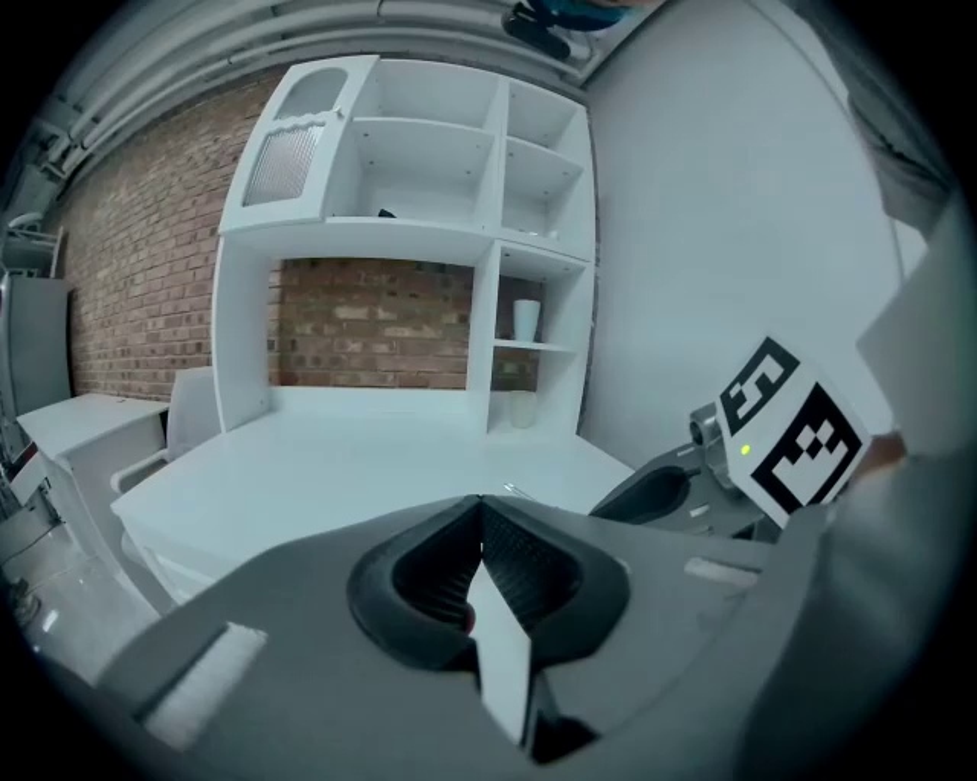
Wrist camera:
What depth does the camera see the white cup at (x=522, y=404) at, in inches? 25.3 inches
